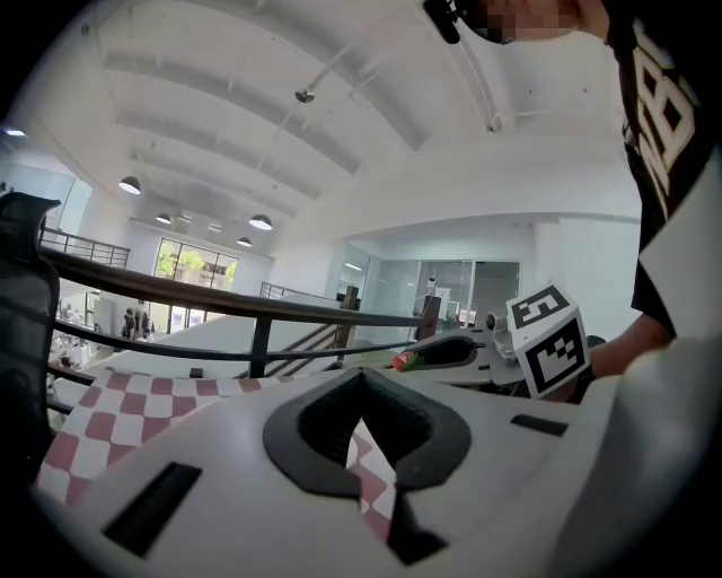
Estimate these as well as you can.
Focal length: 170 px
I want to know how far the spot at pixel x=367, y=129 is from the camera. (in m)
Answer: 2.29
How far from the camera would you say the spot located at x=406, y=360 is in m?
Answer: 0.19
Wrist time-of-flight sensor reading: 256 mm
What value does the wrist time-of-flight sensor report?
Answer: 256 mm
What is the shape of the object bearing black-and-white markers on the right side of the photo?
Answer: The object bearing the markers is shaped like a cube.
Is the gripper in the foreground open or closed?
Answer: Slightly open
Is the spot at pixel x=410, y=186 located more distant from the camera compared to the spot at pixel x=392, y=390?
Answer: yes
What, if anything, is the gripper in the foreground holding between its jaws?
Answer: The gripper is not holding anything between its jaws.
